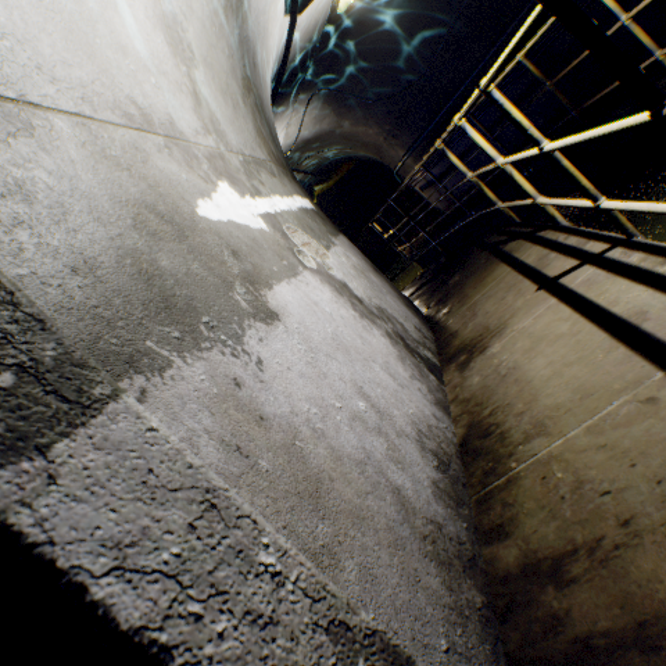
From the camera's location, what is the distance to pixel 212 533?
23.2 inches

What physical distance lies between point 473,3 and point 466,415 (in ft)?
23.8

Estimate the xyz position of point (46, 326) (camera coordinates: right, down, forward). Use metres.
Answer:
(-0.42, -0.01, 0.61)

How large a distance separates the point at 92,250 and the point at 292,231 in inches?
81.4

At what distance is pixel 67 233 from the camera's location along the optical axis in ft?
3.82

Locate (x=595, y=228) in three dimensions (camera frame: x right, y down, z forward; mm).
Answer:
(3343, -1328, 6170)

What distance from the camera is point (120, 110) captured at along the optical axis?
6.38ft

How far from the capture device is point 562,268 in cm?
323

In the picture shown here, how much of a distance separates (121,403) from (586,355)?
7.16ft

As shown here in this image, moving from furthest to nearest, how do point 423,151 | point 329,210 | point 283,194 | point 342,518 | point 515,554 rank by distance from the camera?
point 329,210 → point 423,151 → point 283,194 → point 515,554 → point 342,518

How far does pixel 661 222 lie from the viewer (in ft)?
16.2

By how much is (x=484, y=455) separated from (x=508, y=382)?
1.81 feet

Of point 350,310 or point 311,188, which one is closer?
point 350,310

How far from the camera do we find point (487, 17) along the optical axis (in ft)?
24.0

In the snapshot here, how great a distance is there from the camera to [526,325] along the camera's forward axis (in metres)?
2.98

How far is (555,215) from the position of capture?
395cm

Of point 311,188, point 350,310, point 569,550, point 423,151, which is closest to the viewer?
point 569,550

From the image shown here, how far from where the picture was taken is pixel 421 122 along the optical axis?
9.32 metres

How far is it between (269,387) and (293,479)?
345 millimetres

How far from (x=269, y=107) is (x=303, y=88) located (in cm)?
349

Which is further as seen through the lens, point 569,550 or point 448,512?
point 448,512

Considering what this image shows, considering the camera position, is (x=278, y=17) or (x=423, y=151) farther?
(x=423, y=151)

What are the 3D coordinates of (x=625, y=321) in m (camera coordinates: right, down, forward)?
(1.33, -0.05, 2.20)
